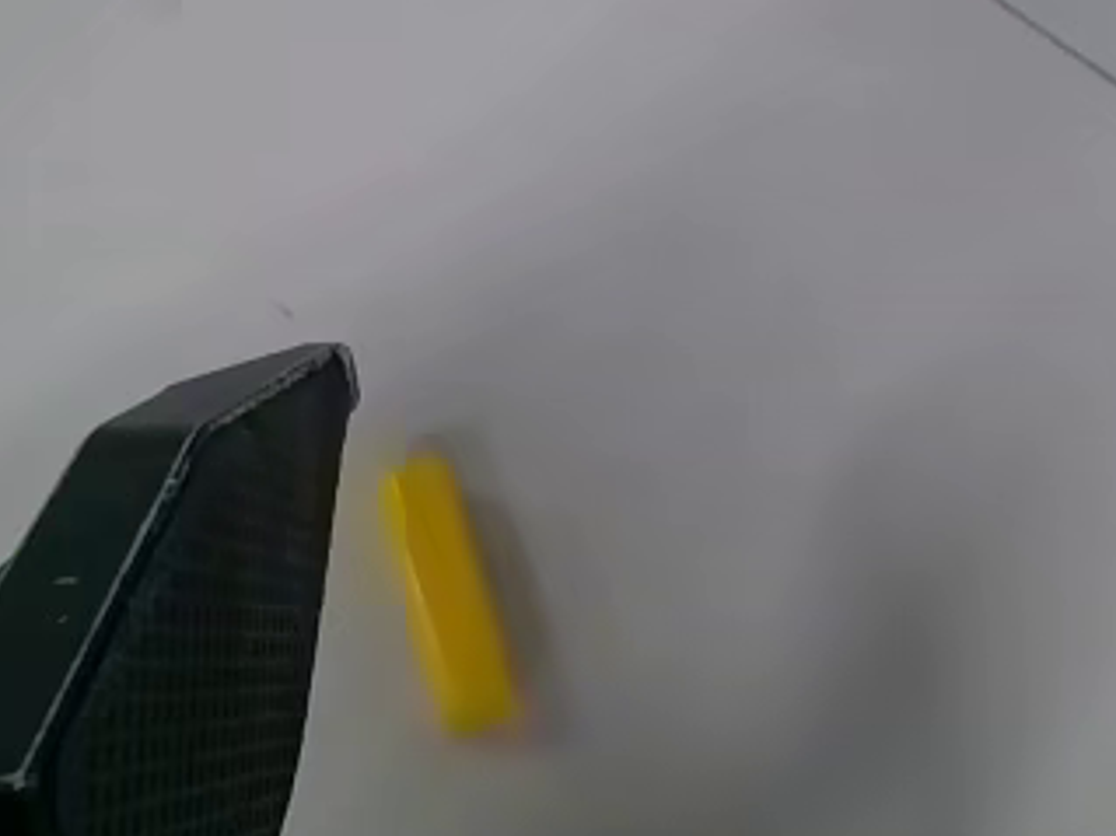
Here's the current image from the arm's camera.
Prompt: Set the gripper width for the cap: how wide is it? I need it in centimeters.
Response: 1.2 cm

